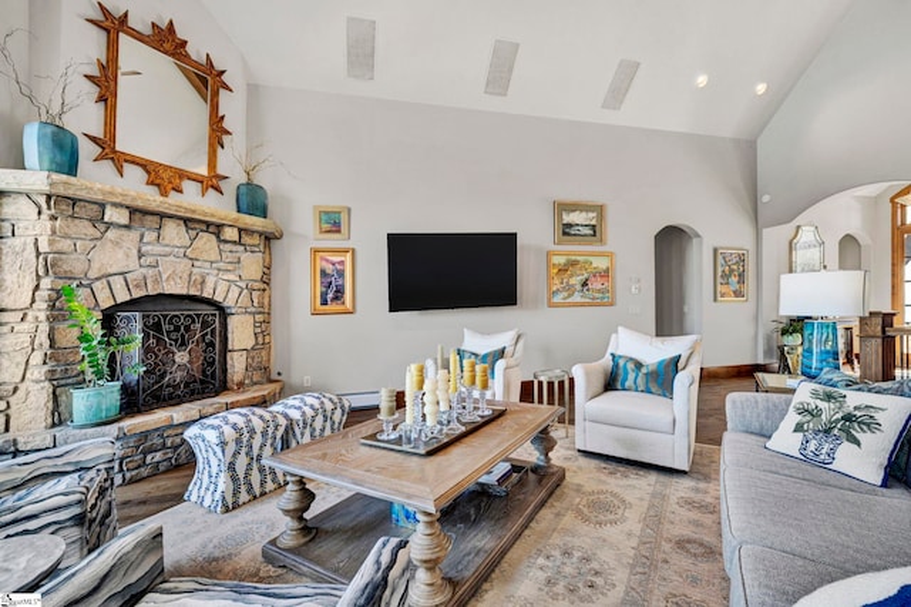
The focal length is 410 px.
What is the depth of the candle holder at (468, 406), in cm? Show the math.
Opposite edges: (464, 386), (467, 422)
Actual size ~ 20.7 cm
Size in pixels = sqrt((467 - 464)**2 + (422 - 386)**2) = 36 px
Distance from the camera = focal length * actual size / size in pixels = 410 * 20.7 / 36 = 235.8 cm
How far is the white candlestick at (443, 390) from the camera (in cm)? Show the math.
Opposite edges: (443, 369), (443, 411)
Actual size ~ 21.4 cm
Size in pixels = 411 - 369 = 42 px
Distance from the camera = focal length * actual size / size in pixels = 410 * 21.4 / 42 = 208.9 cm
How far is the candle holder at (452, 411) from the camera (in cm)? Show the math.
Opposite edges: (449, 392), (457, 434)
Actual size ~ 23.6 cm
Size in pixels = sqrt((457 - 449)**2 + (434 - 392)**2) = 43 px
Distance from the camera = focal length * actual size / size in pixels = 410 * 23.6 / 43 = 225.0 cm
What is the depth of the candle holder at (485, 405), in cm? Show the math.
Opposite edges: (485, 389), (485, 416)
Actual size ~ 16.3 cm
Size in pixels = 416 - 389 = 27 px
Distance from the camera = focal length * actual size / size in pixels = 410 * 16.3 / 27 = 247.5 cm
